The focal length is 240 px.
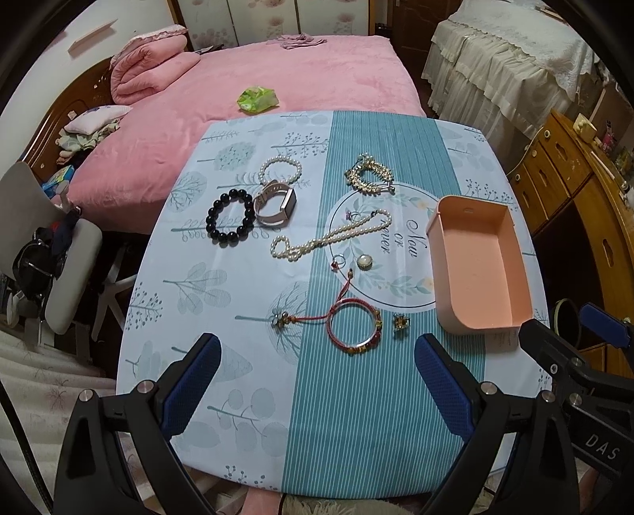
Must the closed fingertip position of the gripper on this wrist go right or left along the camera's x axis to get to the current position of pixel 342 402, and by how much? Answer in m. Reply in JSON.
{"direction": "right", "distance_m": 0.030}

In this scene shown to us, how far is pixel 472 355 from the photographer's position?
240 millimetres

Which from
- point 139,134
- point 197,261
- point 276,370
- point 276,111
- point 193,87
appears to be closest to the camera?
point 276,370

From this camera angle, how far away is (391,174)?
0.36m

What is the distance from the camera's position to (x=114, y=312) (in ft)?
2.99

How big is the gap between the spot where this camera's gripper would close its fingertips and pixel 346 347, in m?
0.14

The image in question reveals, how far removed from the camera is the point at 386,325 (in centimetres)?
26.9

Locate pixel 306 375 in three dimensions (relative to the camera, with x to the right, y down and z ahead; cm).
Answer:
(-1.0, 11.9, 25.3)

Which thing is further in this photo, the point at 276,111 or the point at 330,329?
the point at 276,111

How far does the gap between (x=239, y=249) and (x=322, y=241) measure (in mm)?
115

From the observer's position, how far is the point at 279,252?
31.6 centimetres

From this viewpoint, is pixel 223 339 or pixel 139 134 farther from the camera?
pixel 139 134

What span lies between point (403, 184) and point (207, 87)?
1196 mm

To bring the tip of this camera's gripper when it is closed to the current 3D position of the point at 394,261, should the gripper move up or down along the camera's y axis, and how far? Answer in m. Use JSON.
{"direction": "up", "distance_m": 0.044}

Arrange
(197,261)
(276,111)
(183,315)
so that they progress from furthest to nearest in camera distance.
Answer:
(276,111) → (197,261) → (183,315)

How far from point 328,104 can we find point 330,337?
746 mm

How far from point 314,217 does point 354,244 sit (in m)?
0.07

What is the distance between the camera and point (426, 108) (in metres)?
1.52

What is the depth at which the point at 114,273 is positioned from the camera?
1.00 meters

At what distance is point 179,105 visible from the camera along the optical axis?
2.798 ft

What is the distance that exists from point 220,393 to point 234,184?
321mm

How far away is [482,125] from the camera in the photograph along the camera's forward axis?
34.59 inches

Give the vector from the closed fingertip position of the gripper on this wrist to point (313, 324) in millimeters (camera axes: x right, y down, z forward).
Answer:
(-2, 29, 146)

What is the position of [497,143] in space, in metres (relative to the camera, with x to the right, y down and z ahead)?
(0.863, -0.599, 0.803)

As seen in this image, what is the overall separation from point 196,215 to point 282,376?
285 mm

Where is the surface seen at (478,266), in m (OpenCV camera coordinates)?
(0.228, -0.004, 0.286)

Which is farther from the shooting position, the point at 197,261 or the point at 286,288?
the point at 197,261
